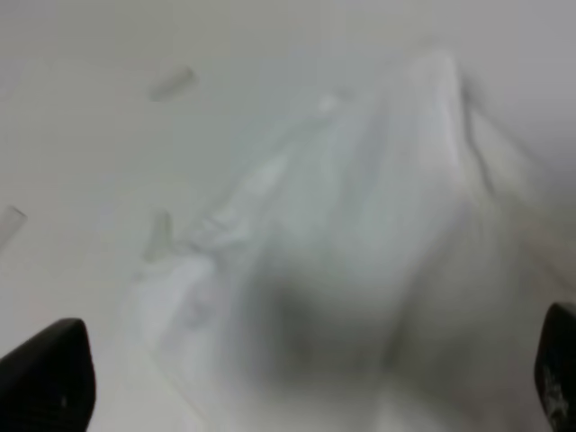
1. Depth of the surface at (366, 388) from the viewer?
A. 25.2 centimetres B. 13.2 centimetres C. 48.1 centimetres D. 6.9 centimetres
A
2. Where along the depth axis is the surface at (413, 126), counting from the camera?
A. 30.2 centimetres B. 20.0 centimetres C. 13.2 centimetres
A
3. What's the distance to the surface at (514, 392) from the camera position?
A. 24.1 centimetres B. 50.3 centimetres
A
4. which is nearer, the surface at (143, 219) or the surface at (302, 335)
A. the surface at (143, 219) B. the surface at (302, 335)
B
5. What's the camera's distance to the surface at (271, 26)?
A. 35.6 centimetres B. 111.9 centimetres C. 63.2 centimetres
A
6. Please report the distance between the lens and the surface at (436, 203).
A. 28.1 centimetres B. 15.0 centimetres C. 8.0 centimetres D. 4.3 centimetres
A
